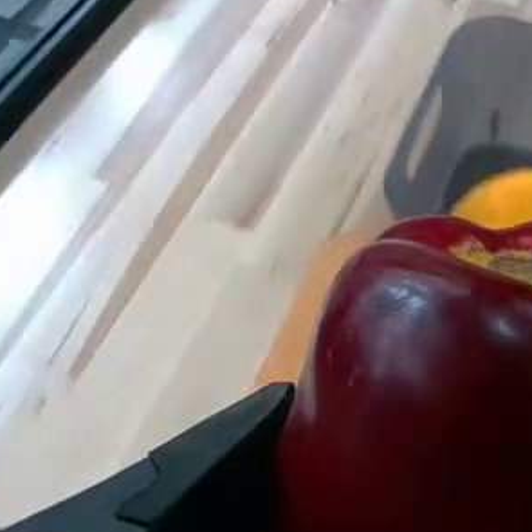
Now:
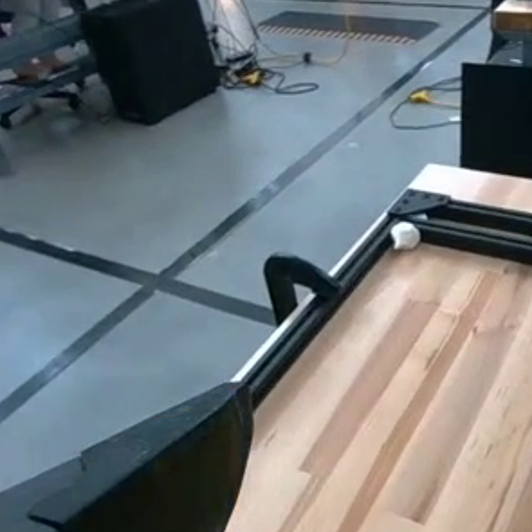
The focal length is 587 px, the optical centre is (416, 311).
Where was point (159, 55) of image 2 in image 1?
out of view
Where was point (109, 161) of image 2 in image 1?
out of view
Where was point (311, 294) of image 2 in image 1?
out of view
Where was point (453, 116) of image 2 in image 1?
out of view
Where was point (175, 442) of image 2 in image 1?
on the gripper
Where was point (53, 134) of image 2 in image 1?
out of view
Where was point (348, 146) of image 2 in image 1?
out of view
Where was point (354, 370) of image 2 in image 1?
[171, 54]
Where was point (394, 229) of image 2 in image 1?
out of view
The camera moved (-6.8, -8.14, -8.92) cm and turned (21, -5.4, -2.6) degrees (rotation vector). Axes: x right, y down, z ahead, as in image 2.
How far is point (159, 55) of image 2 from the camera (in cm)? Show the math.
Same point in image 1: out of view, so can't triangulate
Estimated depth ~ 321.3 cm
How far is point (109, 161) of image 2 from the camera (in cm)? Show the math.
Same point in image 1: out of view, so can't triangulate
Estimated depth ~ 299.4 cm
